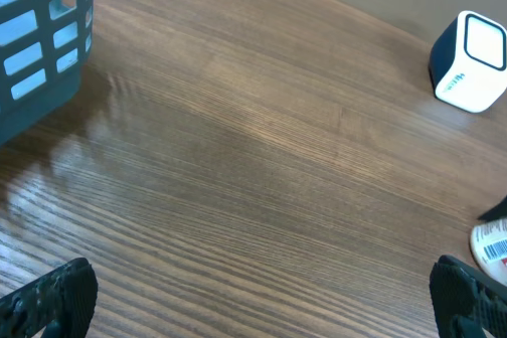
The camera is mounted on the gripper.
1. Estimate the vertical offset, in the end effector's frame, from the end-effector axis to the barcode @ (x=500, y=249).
down by 12.9 centimeters
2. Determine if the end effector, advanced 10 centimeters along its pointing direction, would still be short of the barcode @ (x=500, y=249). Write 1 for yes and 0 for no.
1
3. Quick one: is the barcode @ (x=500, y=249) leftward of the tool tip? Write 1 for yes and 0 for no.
0
